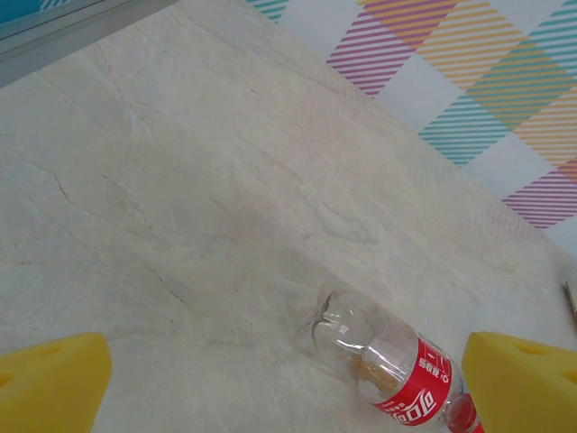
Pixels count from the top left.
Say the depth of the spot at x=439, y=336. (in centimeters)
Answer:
Along the camera's viewing axis, the spot at x=439, y=336 is 33.6cm out.
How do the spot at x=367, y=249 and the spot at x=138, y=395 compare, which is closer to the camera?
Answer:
Looking at the spot at x=367, y=249 and the spot at x=138, y=395, the camera sits closer to the spot at x=138, y=395.
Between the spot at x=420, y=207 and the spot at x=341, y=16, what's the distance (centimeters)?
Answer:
Taking depth into account, the spot at x=420, y=207 and the spot at x=341, y=16 are 26.9cm apart.
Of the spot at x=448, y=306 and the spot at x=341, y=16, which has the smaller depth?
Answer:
Of the spot at x=448, y=306 and the spot at x=341, y=16, the shallower in depth is the spot at x=448, y=306.
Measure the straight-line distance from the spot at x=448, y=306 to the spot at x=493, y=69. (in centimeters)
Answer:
The Euclidean distance from the spot at x=448, y=306 to the spot at x=493, y=69 measures 30.4cm.
